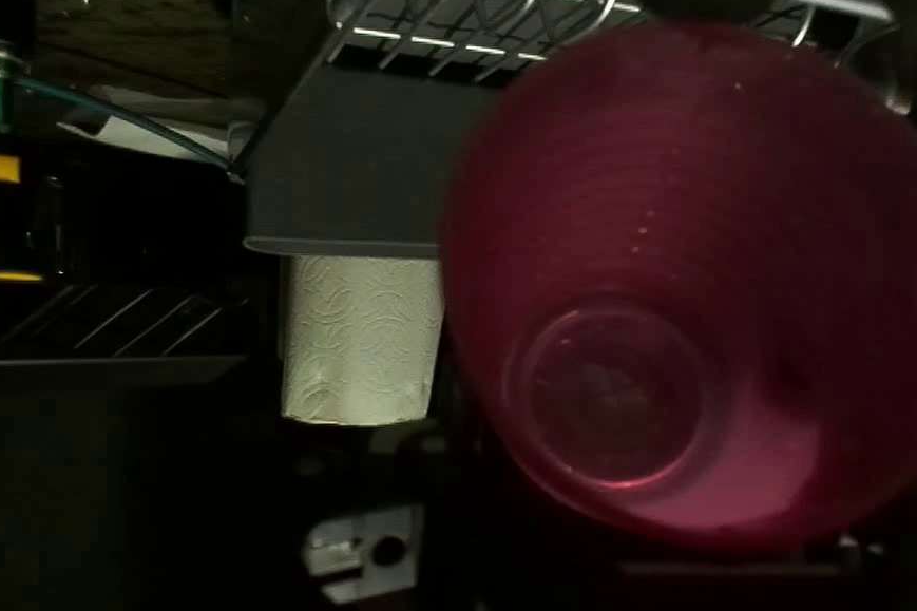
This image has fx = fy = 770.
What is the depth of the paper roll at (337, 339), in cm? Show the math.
Actual span ≈ 12.9 cm
Opposite edges: (284, 337), (437, 345)
Apparent span = sqrt((437 - 284)^2 + (345 - 337)^2) = 153 px
Distance from the camera = focal length * actual span / apparent span = 770 * 12.9 / 153 = 64.9 cm
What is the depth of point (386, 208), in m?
0.46
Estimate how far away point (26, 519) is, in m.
1.40
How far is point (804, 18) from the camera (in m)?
0.39
